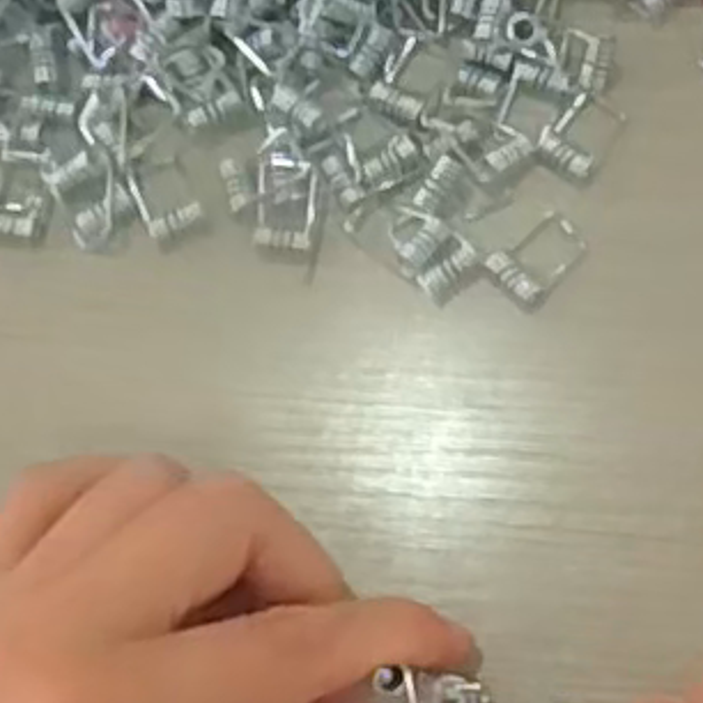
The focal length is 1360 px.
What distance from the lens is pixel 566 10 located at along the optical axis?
1.109 ft

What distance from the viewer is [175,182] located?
33.5 cm

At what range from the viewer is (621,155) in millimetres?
326

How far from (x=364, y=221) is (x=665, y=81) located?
0.08m

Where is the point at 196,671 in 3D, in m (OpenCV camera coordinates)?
(-0.026, 0.056, 0.248)

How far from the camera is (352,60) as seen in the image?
33.3 cm

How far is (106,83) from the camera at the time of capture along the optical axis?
336mm

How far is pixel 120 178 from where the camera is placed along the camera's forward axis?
1.098 feet

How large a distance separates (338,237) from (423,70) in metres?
0.05

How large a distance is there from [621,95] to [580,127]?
0.044 feet

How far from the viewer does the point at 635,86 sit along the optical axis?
1.073ft

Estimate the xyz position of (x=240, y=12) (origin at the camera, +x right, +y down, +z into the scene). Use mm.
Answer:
(-27, -83, 332)

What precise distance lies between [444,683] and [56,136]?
162mm

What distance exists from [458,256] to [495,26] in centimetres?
5.8

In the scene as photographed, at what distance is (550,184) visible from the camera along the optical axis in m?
0.33

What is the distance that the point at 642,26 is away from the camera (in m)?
0.33

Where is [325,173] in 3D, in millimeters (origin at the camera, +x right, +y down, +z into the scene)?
(-6, -43, 325)
